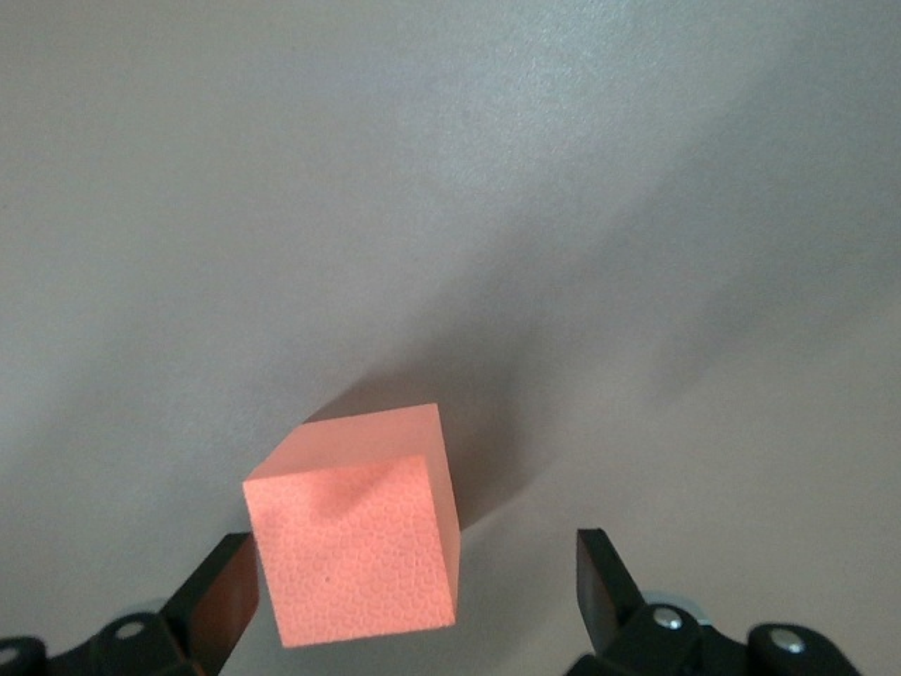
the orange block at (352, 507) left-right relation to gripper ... left
